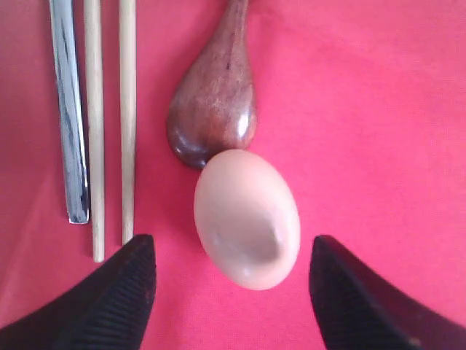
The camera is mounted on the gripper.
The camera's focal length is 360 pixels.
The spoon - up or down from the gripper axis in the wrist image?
up

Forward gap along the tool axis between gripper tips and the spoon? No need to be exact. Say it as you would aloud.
five centimetres

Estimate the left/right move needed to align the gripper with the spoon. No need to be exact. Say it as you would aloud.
left one centimetre

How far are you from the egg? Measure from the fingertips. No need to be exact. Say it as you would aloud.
two centimetres

